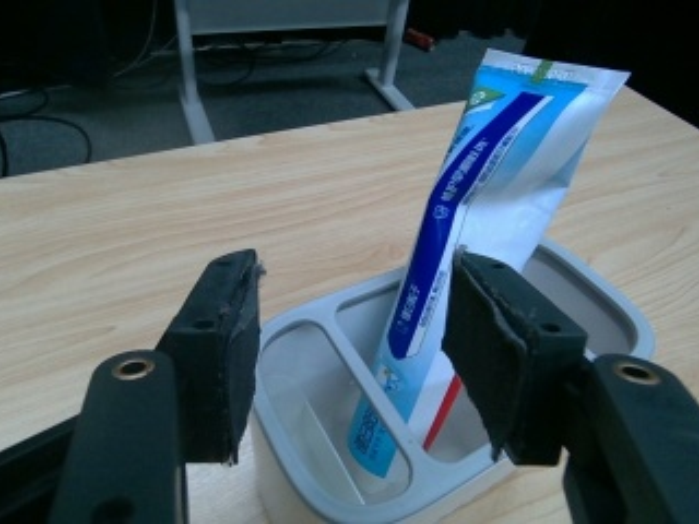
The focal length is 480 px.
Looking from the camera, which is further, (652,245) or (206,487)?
(652,245)

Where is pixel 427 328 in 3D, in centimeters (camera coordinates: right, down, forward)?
(2.8, 2.5, 18.0)

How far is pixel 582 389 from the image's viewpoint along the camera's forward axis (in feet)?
0.239

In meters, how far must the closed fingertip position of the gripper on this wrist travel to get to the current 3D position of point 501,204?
0.078

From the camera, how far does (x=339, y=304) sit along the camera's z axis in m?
0.178

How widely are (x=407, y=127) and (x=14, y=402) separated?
15.81 inches

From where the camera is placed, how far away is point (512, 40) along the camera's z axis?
7.808 ft

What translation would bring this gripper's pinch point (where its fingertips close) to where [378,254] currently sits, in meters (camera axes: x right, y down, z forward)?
(0.022, -0.013, 0.244)

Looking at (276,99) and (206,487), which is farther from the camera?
(276,99)

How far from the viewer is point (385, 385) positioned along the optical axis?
0.195 metres

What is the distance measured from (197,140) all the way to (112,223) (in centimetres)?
117.9

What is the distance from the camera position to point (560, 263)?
0.213 m

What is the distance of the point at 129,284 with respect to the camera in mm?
306

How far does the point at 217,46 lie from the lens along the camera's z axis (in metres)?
1.863

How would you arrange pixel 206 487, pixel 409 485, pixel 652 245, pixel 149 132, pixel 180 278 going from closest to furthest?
pixel 409 485
pixel 206 487
pixel 180 278
pixel 652 245
pixel 149 132

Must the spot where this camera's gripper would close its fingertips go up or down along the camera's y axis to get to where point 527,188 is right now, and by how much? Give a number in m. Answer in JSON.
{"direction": "up", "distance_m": 0.032}

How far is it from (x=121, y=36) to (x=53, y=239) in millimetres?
1586

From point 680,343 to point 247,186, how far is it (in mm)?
334

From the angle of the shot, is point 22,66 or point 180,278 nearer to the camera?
point 180,278

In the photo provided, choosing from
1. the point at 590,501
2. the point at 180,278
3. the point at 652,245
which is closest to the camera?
the point at 590,501

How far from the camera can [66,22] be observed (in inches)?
47.38

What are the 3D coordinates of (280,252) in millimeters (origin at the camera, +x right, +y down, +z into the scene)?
(-51, -7, 346)

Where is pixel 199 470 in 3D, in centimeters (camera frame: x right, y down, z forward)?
(-7.7, 10.7, 23.6)

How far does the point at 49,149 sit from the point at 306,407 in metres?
1.503

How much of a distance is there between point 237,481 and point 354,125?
349mm

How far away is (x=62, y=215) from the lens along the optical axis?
0.339 metres

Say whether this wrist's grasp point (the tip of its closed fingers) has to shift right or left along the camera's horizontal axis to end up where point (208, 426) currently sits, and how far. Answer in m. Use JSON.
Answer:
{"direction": "left", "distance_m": 0.022}
